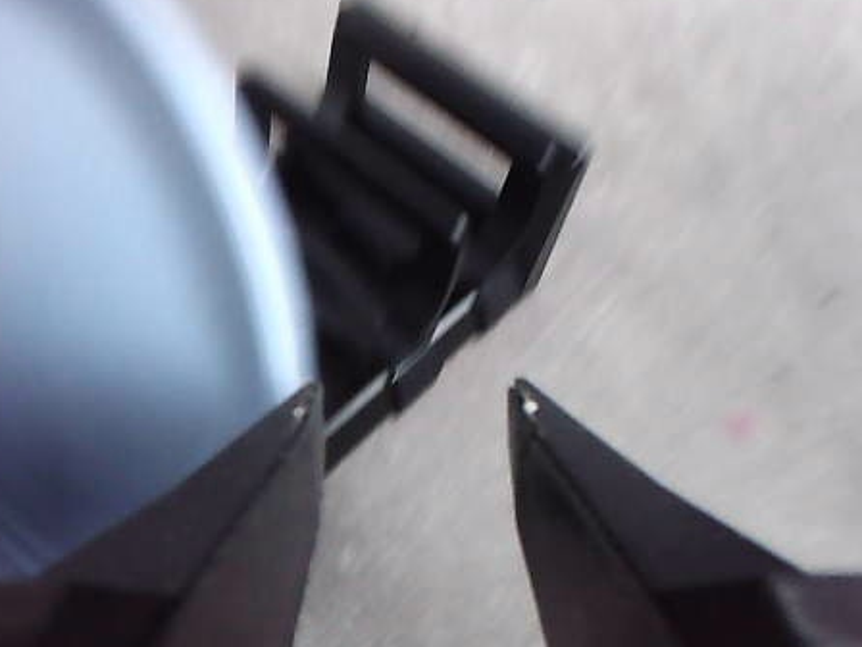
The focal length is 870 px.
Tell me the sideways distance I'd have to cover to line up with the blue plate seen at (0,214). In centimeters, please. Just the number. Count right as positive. -10.2
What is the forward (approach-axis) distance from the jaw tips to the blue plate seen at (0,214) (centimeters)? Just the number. 9.6
